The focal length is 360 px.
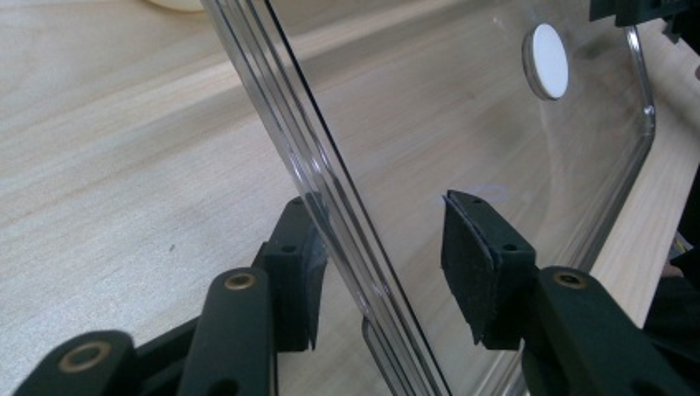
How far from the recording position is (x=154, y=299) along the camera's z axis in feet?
0.358

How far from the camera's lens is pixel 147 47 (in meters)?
0.142

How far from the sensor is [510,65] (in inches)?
9.54

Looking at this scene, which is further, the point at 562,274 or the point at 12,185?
the point at 12,185

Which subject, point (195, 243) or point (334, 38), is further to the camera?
point (334, 38)

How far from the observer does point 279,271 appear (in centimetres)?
7.2

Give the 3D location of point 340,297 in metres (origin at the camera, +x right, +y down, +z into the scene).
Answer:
(-0.003, 0.035, 0.124)

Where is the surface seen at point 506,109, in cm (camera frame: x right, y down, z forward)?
(9.5, -5.4, 21.9)

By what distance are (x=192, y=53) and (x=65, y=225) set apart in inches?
3.27

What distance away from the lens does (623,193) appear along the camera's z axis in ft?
0.800

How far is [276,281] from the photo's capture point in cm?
7.2

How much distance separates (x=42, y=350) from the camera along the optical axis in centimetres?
9.5

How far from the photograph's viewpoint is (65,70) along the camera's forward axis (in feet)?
0.414

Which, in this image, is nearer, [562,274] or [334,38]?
[562,274]

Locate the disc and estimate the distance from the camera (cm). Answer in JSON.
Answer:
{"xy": [548, 60], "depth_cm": 25.0}

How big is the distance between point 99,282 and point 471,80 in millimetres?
208

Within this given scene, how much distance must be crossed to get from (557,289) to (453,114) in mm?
145

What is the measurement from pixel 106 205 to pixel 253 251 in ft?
0.160
